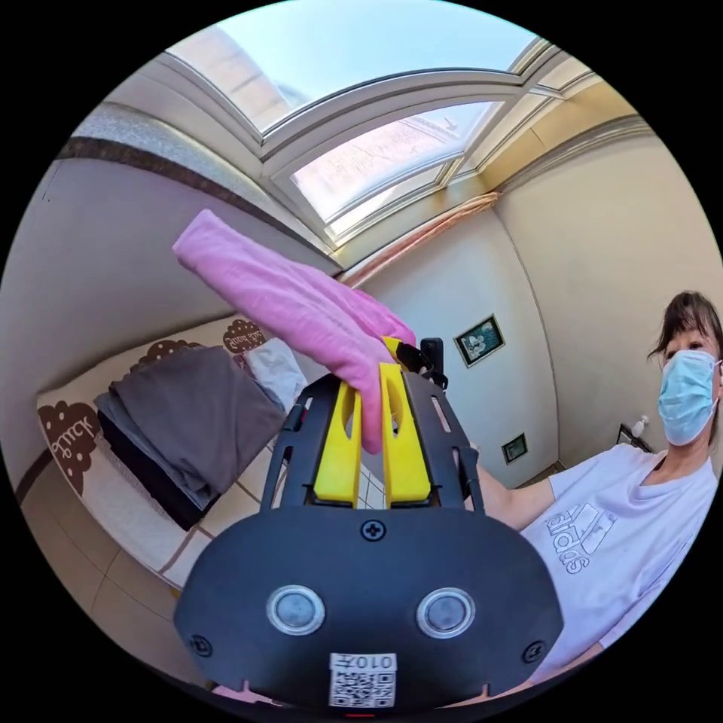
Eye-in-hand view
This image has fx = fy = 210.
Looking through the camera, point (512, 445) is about 314.7 cm away.
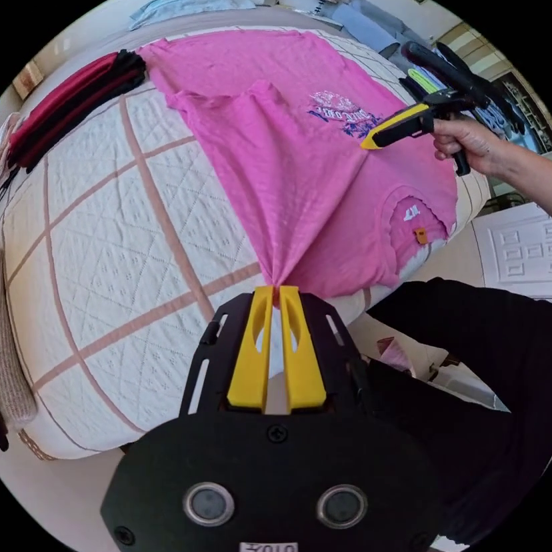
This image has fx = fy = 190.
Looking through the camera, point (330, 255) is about 21.7 cm away.
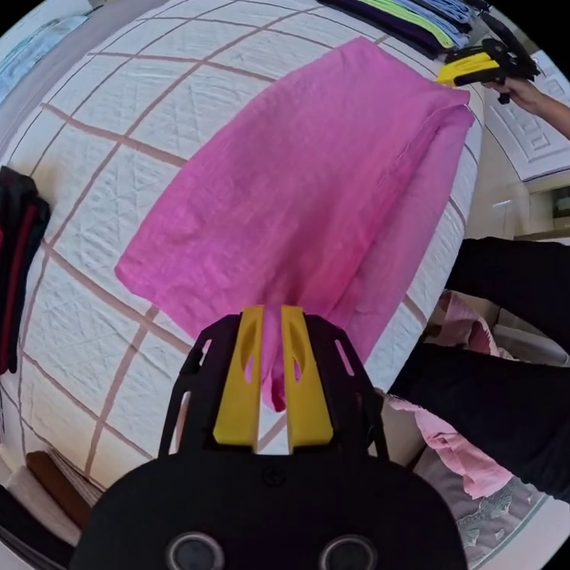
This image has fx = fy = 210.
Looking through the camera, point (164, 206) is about 19.3 cm away.
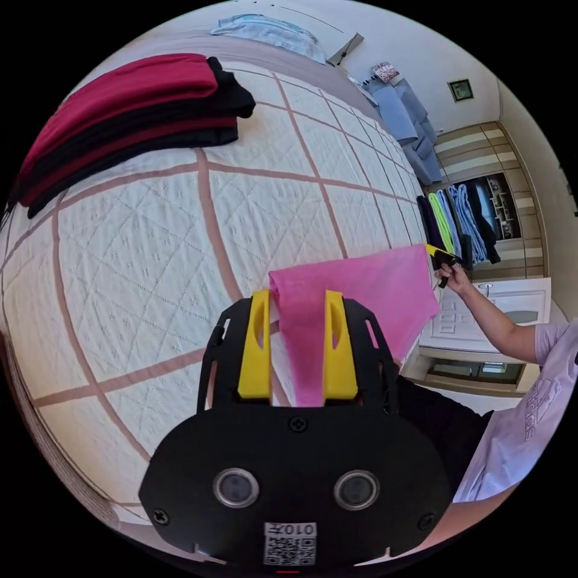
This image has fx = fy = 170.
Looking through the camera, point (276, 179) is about 19.5 cm away.
